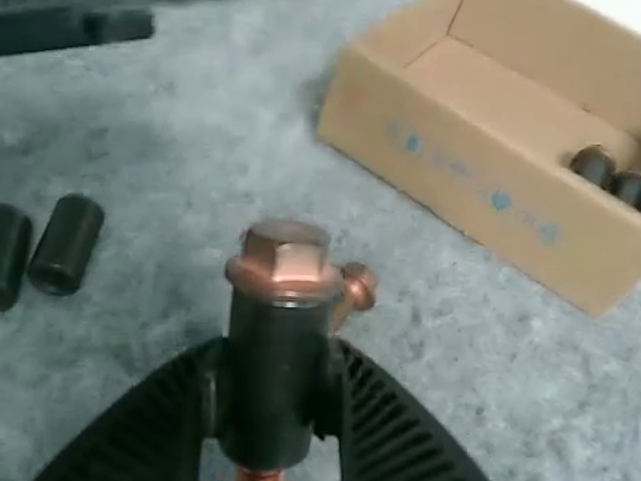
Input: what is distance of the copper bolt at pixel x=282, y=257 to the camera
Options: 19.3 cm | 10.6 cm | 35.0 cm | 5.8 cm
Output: 10.6 cm
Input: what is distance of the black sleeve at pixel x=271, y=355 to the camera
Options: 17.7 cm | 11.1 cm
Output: 11.1 cm
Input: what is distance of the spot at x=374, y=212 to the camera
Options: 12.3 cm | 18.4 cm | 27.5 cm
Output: 27.5 cm
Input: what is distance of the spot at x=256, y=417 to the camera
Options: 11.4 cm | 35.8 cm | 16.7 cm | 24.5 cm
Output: 11.4 cm
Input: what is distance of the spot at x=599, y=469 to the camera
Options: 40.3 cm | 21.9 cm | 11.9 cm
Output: 21.9 cm
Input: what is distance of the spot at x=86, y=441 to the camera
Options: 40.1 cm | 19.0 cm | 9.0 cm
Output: 9.0 cm
